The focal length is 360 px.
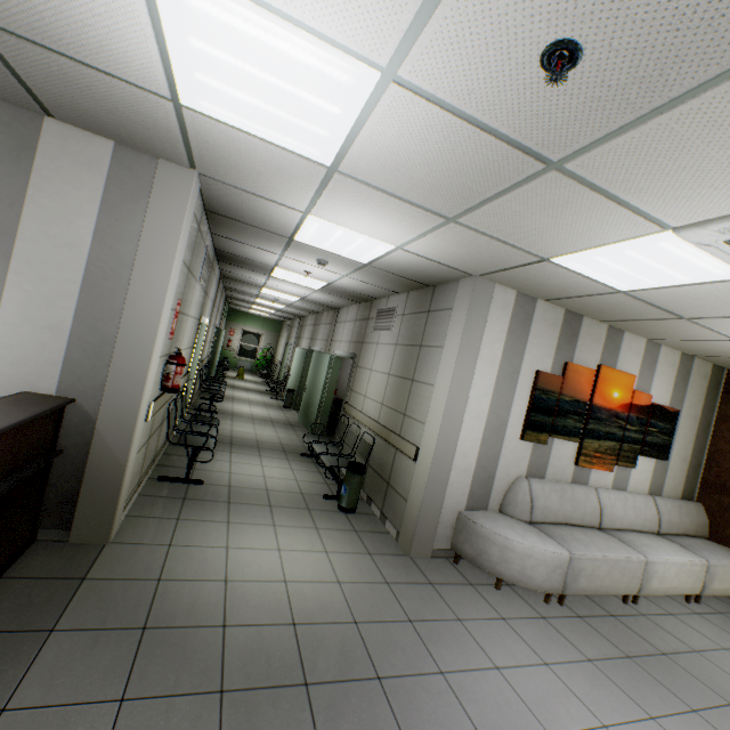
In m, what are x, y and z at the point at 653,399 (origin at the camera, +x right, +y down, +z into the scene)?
(4.24, 0.51, 5.37)

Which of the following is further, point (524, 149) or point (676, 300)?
point (676, 300)

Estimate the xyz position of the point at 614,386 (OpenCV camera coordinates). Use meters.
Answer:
(3.40, 0.29, 4.97)

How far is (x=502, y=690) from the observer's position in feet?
8.46

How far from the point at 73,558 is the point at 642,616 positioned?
567 cm

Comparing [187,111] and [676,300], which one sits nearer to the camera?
[187,111]

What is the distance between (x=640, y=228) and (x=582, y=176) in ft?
2.40

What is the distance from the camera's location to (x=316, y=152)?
2.38m

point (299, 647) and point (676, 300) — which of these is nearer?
point (299, 647)

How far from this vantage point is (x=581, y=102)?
1.52m

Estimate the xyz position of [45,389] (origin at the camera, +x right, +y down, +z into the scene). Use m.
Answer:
(-2.57, 0.20, 2.93)

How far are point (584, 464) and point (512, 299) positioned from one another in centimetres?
249

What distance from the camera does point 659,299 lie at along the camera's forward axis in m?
3.54

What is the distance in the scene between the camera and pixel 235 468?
18.4 ft

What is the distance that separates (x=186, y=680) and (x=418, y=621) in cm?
182

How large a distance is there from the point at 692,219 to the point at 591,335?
9.71ft

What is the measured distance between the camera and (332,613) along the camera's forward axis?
2953 millimetres

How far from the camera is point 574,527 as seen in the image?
4.55 metres

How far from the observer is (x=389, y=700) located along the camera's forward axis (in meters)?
2.29

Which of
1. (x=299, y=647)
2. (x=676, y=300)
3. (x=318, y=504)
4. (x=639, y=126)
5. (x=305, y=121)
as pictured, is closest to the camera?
(x=639, y=126)

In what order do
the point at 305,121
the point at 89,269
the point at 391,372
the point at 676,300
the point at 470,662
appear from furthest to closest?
the point at 391,372
the point at 676,300
the point at 89,269
the point at 470,662
the point at 305,121

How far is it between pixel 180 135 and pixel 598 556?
5.51 m

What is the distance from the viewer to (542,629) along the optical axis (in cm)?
340
